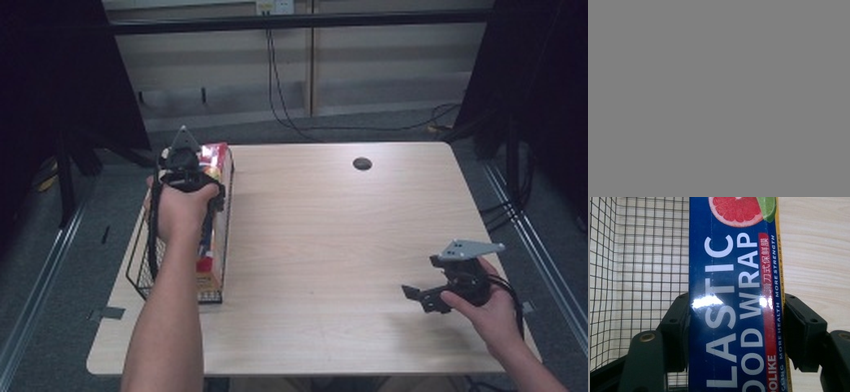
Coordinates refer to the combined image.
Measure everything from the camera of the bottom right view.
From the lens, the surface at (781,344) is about eight centimetres away.
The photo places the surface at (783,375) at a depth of seven centimetres.
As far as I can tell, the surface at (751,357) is seven centimetres from the camera.
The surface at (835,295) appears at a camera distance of twenty-eight centimetres.
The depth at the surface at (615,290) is twenty-four centimetres.
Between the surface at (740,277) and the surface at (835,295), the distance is twenty-seven centimetres.
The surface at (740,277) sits eight centimetres from the camera.
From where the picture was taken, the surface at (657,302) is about twenty-five centimetres away.
